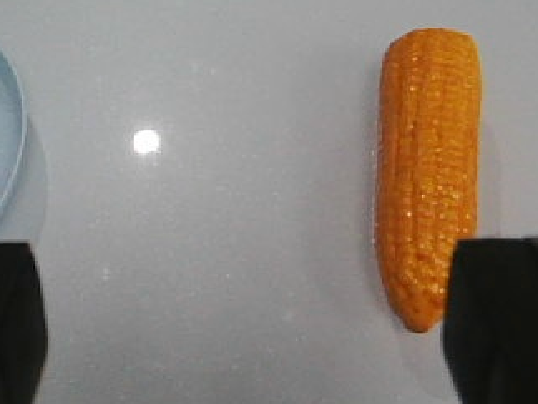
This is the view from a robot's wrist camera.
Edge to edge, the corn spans 38 millimeters.
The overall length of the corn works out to 131 millimeters.
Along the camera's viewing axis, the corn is 350 millimeters out.
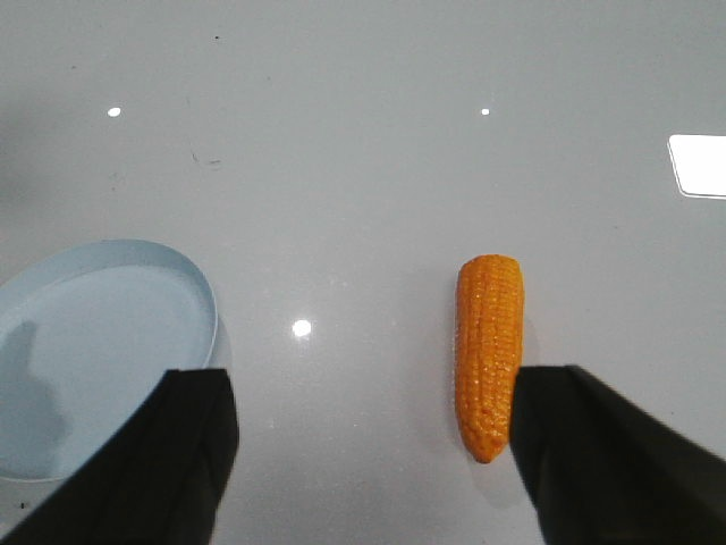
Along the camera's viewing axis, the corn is 356 millimeters out.
